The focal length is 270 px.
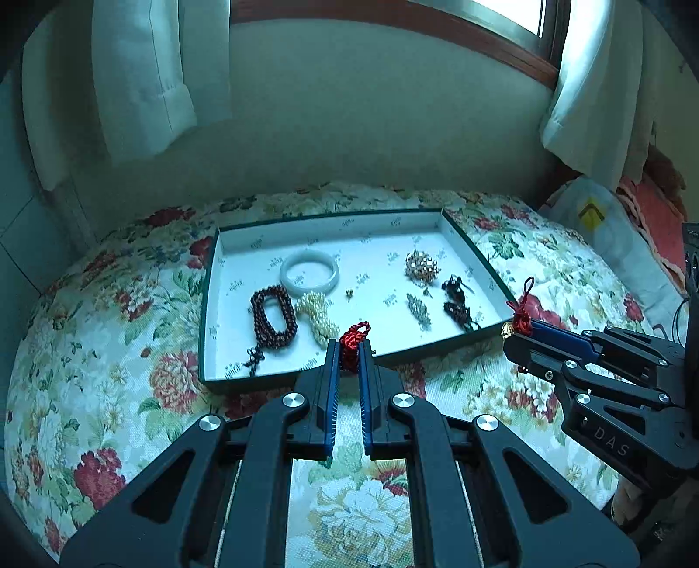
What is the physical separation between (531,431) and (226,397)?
0.301 meters

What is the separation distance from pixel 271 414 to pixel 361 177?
22.81 inches

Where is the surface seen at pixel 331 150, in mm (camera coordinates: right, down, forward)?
(-36, -274, 514)

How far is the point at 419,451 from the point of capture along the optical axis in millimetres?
54

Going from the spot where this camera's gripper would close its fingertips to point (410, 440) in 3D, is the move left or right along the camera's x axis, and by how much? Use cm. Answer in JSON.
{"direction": "right", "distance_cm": 1.7}

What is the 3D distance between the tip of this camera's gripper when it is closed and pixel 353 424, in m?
0.115

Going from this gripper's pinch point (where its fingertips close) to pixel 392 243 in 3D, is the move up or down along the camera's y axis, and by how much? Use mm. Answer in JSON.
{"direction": "up", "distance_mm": 89}

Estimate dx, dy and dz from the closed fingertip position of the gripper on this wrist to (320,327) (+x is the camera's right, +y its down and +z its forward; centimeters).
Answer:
(-2.7, 0.8, 12.4)

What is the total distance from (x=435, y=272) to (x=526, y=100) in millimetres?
618

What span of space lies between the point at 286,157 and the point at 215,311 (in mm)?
371

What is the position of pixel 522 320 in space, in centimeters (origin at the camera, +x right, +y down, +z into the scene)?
(11.2, 2.5, 14.7)

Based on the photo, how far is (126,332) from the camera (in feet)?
0.773

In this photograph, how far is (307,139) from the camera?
48.4 centimetres

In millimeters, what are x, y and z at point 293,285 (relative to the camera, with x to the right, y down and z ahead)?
(-61, 4, 293)

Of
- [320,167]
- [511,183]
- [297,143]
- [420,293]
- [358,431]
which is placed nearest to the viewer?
[358,431]

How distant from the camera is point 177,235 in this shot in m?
0.391

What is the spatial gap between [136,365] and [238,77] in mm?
486

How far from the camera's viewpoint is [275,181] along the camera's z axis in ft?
1.731

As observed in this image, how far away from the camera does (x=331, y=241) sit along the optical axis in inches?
14.42

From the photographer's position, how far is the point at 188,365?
22.4 cm

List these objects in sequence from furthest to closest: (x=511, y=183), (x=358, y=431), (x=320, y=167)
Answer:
(x=511, y=183) > (x=320, y=167) > (x=358, y=431)

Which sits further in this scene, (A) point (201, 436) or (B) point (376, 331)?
(B) point (376, 331)

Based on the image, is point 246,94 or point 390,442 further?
point 246,94

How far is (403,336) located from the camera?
27.0 cm

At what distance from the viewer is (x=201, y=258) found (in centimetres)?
33.9

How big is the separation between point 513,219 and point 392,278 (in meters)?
0.391
